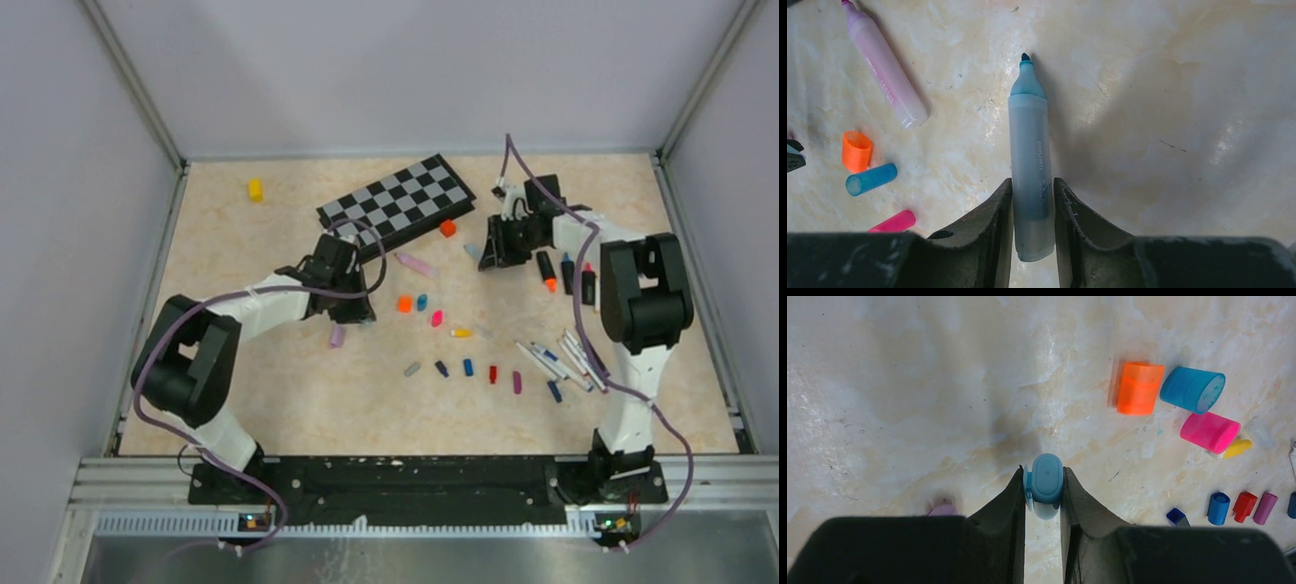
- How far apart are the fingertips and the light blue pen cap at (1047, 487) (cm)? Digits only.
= 3.4
